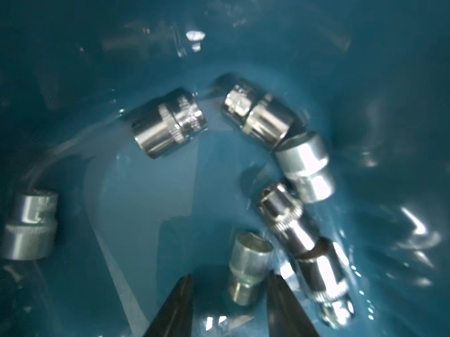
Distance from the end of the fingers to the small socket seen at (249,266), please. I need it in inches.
0.6
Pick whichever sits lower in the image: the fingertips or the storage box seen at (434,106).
the fingertips
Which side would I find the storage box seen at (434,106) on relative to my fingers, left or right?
right
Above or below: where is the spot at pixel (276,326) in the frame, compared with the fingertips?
below
